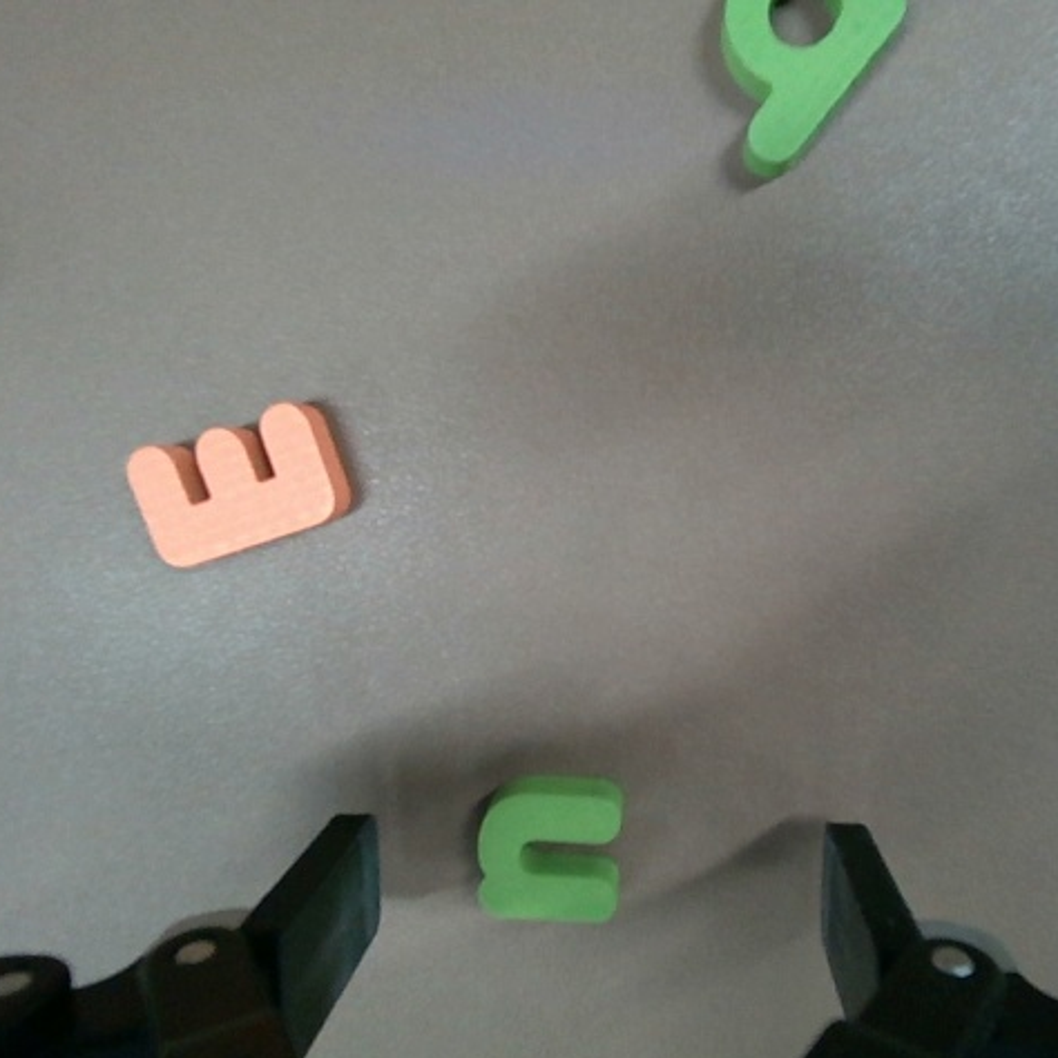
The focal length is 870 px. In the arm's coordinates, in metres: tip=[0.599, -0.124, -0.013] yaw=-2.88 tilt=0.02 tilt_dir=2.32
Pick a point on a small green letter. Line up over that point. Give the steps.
Small green letter: at (505, 847)
Spot straight below the gripper: (600, 872)
Error right in the image: about -0.015 m
Error up in the image: about 0.011 m
Image right, in the arm's axes = (cos(yaw), sin(yaw)) = (cos(-2.88), sin(-2.88)) = (-0.966, -0.259)
Image up, in the arm's axes = (-sin(yaw), cos(yaw)) = (0.259, -0.966)
Move = error right * image right + error up * image up = -0.015 * (-0.966, -0.259) + 0.011 * (0.259, -0.966) = (0.017, -0.007) m
Goal = tip + move = (0.599, -0.124) + (0.017, -0.007) = (0.616, -0.131) m
Distance to move = sqrt(0.017^2 + (-0.007)^2) = 0.018 m
Lined up to begin with (within 0.02 m)? 0.018 < 0.02, so yes
